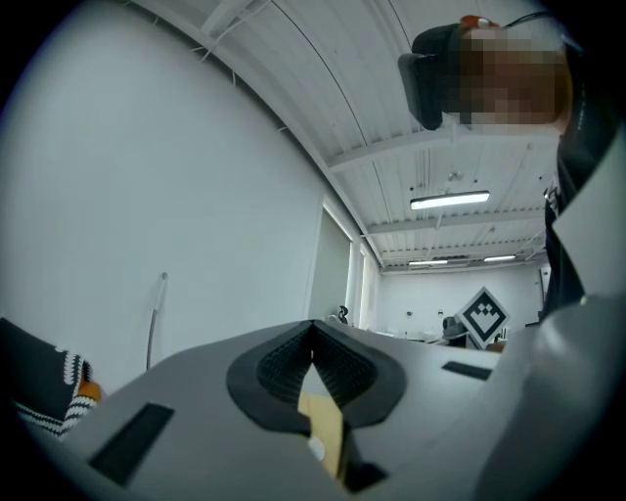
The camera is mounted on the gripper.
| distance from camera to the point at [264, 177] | 3.6 feet |
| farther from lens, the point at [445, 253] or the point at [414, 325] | the point at [414, 325] |
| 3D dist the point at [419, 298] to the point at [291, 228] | 14.9 feet |
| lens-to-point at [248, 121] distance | 3.1 feet |
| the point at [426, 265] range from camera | 12.4 feet |
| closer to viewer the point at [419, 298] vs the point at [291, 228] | the point at [291, 228] |
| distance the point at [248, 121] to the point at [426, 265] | 16.7 feet |
